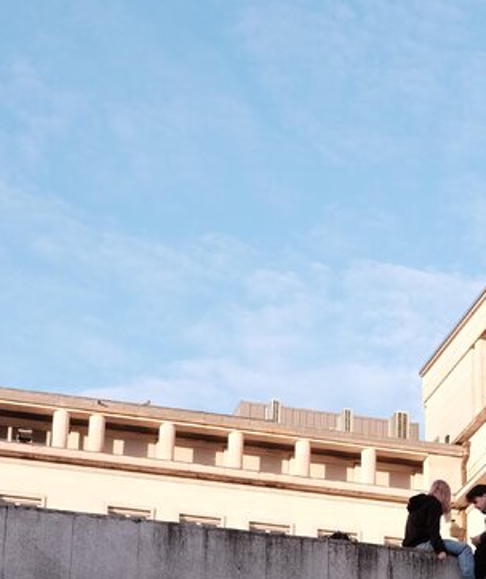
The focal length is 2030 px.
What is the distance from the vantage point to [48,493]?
55258mm

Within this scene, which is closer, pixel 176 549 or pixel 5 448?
pixel 176 549

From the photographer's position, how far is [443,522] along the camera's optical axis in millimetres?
52218

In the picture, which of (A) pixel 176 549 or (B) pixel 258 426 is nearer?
(A) pixel 176 549

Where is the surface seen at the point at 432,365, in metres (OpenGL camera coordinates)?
(5.48, -2.20, -58.52)

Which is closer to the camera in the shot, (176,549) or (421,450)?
(176,549)

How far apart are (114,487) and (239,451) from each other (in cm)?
383

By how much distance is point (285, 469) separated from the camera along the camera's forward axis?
2303 inches

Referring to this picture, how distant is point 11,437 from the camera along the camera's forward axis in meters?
57.4

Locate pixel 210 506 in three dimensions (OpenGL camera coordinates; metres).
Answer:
(-0.91, -6.01, -56.32)

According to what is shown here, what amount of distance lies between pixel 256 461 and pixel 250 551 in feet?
115

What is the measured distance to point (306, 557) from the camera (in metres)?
23.4

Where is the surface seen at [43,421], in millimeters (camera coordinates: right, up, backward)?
(-5603, -3717, -57345)

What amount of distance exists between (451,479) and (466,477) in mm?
856

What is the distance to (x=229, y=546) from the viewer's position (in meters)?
23.3

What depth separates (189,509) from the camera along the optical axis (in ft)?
184

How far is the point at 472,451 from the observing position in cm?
5379

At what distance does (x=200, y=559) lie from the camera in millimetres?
23156

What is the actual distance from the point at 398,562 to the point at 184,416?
111 feet

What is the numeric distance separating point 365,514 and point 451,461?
140 inches

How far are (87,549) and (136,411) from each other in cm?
3429
